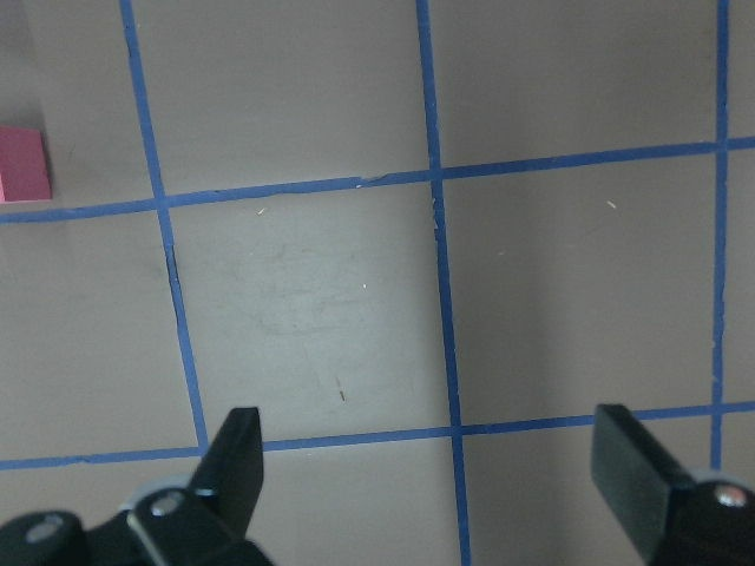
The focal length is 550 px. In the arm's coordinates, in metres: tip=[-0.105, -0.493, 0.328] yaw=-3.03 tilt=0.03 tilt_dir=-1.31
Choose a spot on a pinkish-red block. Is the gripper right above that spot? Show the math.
Pinkish-red block: at (25, 182)
Spot straight below the gripper: (410, 257)
Offset right in the picture ≈ -0.316 m
Offset up in the picture ≈ 0.071 m
Picture right, in the arm's axes = (cos(yaw), sin(yaw)) = (cos(-3.03), sin(-3.03)) = (-0.994, -0.111)
Picture up, in the arm's axes = (-sin(yaw), cos(yaw)) = (0.111, -0.994)
Move = offset right × picture right + offset up × picture up = -0.316 × (-0.994, -0.111) + 0.071 × (0.111, -0.994) = (0.322, -0.035) m
New position = tip + move = (-0.105, -0.493) + (0.322, -0.035) = (0.217, -0.528) m
Length of the move = √(0.322² + (-0.035)²) = 0.324 m
Lined up (within 0.02 m)? 0.324 ≥ 0.02, so no
